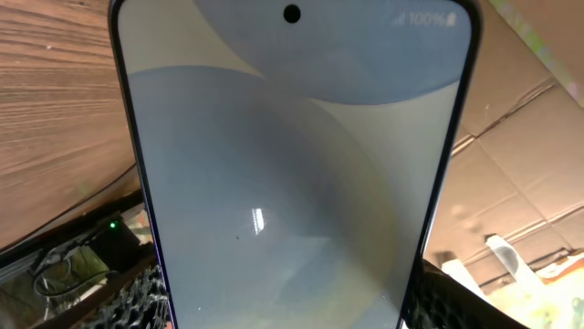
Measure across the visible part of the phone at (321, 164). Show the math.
Physical span ≈ 7.4 cm
Opposite edges: (138, 164), (446, 164)
Span in the image = 446 − 138 = 308 px
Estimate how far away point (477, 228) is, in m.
0.841
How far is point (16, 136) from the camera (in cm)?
23.3
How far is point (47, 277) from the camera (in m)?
0.448
